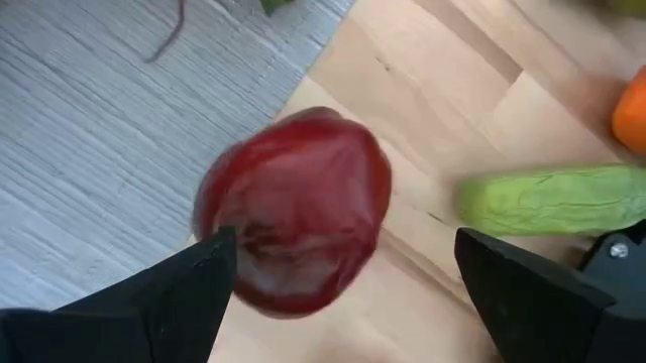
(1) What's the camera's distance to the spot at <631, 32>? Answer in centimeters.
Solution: 21.3 centimeters
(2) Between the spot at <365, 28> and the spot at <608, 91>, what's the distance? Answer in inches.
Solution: 6.5 inches
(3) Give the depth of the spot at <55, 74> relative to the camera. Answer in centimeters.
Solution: 17.0 centimeters
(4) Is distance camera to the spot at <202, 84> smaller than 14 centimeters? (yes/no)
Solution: No
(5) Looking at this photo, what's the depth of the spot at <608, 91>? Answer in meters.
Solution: 0.212 meters
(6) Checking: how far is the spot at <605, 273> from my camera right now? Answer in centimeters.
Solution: 18.9 centimeters
